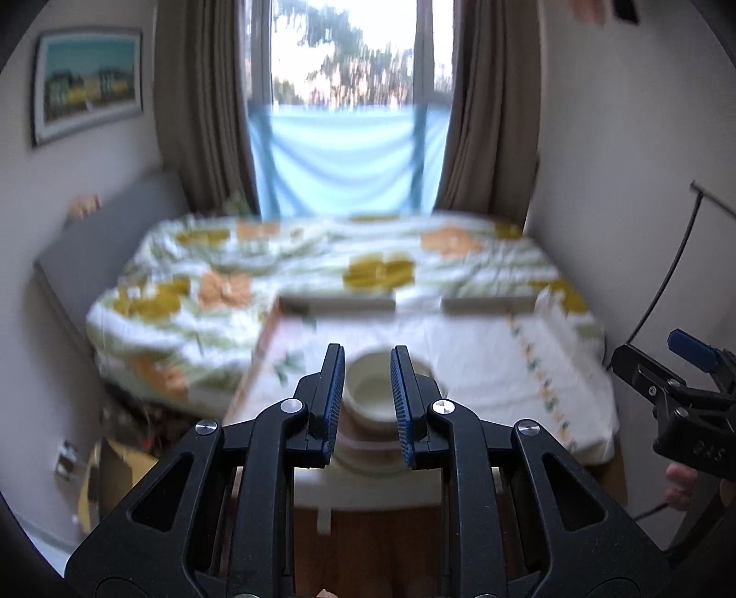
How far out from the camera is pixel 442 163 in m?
1.409

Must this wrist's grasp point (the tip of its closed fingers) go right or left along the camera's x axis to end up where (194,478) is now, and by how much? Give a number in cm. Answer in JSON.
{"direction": "left", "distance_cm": 4.3}

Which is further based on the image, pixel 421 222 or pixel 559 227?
pixel 421 222

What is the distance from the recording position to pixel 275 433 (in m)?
0.068

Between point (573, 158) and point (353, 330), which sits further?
point (573, 158)

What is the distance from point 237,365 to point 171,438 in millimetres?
567

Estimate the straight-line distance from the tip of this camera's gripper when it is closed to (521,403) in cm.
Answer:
44.6

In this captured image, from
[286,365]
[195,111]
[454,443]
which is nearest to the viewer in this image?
[454,443]

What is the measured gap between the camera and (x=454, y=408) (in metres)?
0.079

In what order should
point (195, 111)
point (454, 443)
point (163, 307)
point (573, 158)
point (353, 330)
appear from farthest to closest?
point (195, 111) > point (573, 158) > point (163, 307) > point (353, 330) > point (454, 443)

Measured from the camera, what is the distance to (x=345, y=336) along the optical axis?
1.949 feet

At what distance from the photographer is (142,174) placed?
104.2 cm

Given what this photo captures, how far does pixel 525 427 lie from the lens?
6.8 centimetres

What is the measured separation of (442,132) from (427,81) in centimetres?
31.0

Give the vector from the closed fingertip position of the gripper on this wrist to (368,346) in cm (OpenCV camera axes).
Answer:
(0.0, 9.3, 43.9)

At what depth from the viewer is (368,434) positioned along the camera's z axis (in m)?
0.323

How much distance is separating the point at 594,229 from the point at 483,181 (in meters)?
0.709

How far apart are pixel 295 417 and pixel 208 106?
1608 mm

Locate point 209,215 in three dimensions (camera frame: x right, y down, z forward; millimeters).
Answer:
(-943, -410, 1461)

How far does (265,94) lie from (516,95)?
133.1 centimetres

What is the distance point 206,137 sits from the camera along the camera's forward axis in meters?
1.171

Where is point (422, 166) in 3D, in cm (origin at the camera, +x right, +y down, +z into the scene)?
(31.7, -68.5, 153.2)

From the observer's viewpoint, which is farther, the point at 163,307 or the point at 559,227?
the point at 559,227

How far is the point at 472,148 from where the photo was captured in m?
1.295

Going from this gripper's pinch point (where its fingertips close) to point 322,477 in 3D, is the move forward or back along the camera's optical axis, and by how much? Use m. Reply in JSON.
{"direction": "forward", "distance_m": 0.209}

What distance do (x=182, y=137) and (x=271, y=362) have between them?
4.580 ft

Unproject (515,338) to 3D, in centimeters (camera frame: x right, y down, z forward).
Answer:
(33.2, 12.3, 57.0)
